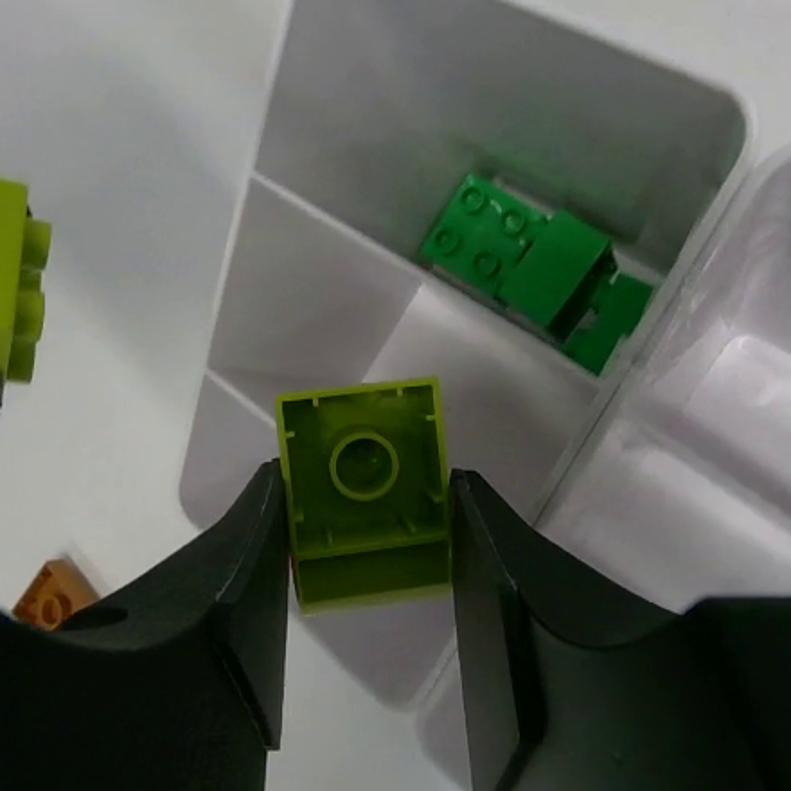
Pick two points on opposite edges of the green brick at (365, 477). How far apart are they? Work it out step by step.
Physical size ≈ 4.1 cm
Edge pixels: (356, 387), (379, 600)
Size in the image = √((379 − 356)² + (600 − 387)²) = 214 px
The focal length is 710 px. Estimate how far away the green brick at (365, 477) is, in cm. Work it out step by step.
Distance = focal length × physical size / size in the image = 710 × 4.1 / 214 = 13.6 cm
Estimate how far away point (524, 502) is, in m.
0.238
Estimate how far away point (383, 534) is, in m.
0.134
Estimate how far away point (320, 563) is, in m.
0.136
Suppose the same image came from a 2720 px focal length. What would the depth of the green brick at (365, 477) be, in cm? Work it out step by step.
Distance = focal length × physical size / size in the image = 2720 × 4.1 / 214 = 52.1 cm
